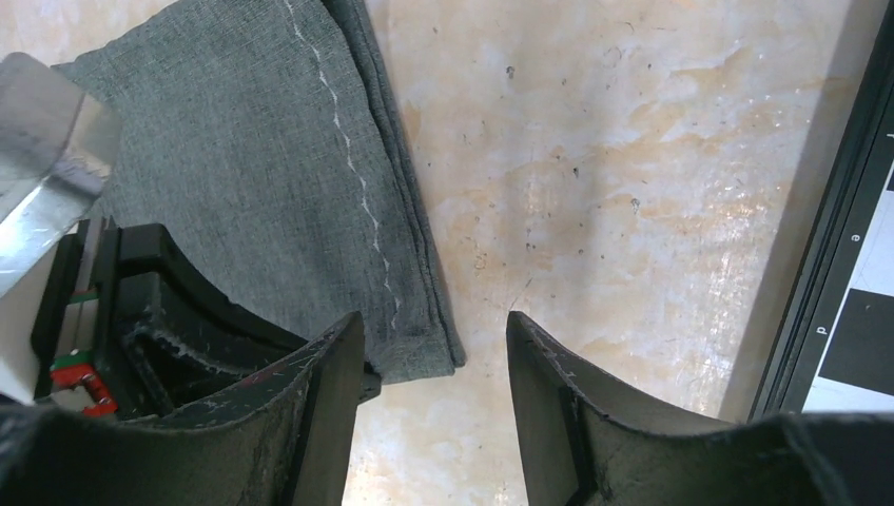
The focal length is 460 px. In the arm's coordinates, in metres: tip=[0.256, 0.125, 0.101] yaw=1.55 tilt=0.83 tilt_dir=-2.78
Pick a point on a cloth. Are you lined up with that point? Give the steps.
Cloth: at (265, 163)
Going straight down, the gripper lands at: (503, 278)
Gap right in the image ≈ -0.142 m
Gap up in the image ≈ 0.059 m
Image right, in the arm's axes = (cos(yaw), sin(yaw)) = (cos(1.55), sin(1.55)) = (0.021, 1.000)
Image up, in the arm's axes = (-sin(yaw), cos(yaw)) = (-1.000, 0.021)
Move = gap right × image right + gap up × image up = -0.142 × (0.021, 1.000) + 0.059 × (-1.000, 0.021) = (-0.062, -0.141) m
Target = tip + move = (0.256, 0.125) + (-0.062, -0.141) = (0.194, -0.016) m
Distance to move = √((-0.062)² + (-0.141)²) = 0.154 m
Lined up (within 0.02 m)? 0.154 ≥ 0.02, so no
